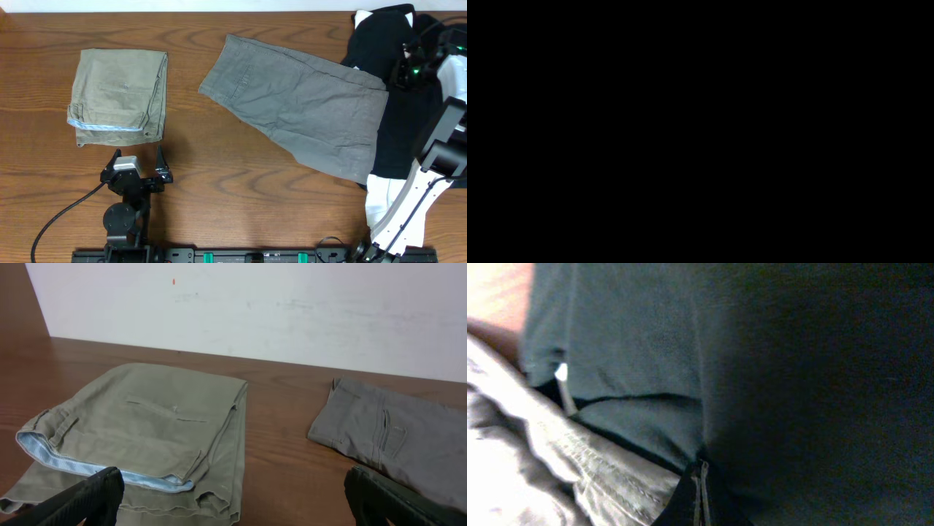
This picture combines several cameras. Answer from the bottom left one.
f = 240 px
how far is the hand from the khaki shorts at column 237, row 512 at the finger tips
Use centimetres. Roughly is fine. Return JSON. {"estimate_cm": 18}
